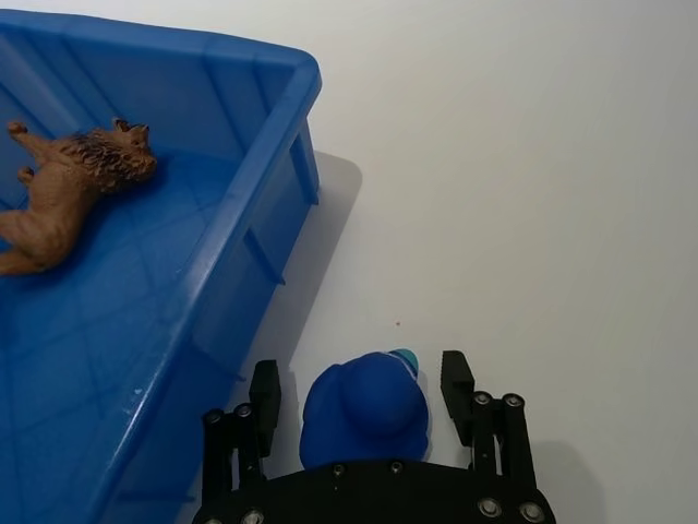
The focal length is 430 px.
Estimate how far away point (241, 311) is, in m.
0.172
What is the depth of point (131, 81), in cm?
20.5
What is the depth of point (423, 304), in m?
0.195
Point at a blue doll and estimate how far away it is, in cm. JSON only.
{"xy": [364, 413], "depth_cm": 13.8}
